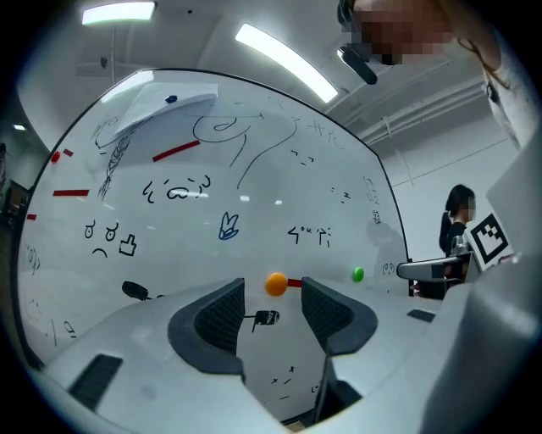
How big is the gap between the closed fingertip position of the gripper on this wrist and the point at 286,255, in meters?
0.071

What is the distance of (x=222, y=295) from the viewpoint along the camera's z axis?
0.064m

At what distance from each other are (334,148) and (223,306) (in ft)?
1.466

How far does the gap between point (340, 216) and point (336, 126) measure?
17.07 inches

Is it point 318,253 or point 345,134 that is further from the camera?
point 345,134

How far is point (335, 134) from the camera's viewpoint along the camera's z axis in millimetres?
395

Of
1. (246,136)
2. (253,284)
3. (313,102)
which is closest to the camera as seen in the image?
(253,284)

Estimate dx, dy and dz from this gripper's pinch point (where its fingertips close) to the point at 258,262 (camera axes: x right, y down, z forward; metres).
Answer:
(-0.026, 0.006, 0.052)

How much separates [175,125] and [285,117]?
27.4cm

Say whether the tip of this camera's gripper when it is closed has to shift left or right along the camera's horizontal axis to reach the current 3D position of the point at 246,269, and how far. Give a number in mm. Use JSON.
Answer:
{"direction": "left", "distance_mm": 42}

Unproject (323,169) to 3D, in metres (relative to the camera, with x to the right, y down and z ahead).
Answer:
(0.122, -0.114, 0.283)

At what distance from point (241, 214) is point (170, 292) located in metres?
0.132

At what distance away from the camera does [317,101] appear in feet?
4.373

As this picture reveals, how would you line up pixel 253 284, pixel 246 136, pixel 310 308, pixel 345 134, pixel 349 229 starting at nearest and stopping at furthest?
pixel 310 308 → pixel 253 284 → pixel 246 136 → pixel 349 229 → pixel 345 134

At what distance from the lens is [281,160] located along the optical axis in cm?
23.7

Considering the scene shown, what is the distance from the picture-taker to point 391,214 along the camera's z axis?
39.2cm

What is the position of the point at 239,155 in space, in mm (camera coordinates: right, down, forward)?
(-57, -105, 203)

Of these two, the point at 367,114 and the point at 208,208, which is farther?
the point at 367,114

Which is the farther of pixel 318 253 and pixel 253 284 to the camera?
pixel 318 253

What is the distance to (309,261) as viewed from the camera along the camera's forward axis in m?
0.191

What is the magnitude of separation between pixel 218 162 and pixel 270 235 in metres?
0.140

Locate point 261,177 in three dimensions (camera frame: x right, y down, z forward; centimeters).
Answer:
(-1.9, -6.5, 20.6)

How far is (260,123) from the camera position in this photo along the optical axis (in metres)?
0.254

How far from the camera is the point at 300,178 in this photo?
9.45 inches

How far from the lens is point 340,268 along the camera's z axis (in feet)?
0.690

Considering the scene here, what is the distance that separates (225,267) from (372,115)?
290.2 cm

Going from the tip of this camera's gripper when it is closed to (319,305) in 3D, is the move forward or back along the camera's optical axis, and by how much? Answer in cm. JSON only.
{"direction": "back", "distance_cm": 4.0}
